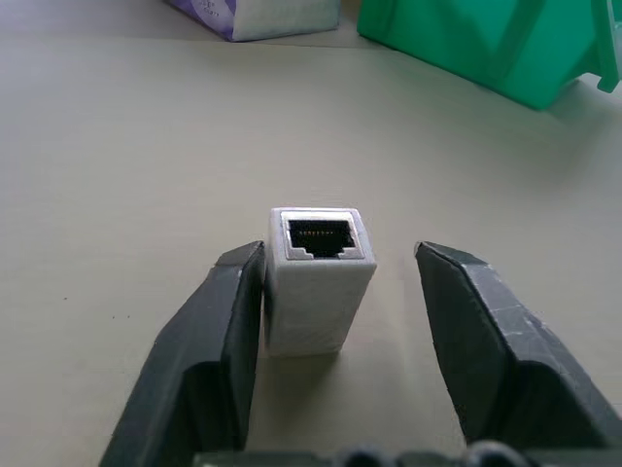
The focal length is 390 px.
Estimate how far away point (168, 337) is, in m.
0.066
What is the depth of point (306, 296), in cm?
8.7
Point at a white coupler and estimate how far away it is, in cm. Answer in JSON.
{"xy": [319, 277], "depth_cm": 8.3}
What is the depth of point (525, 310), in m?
0.068
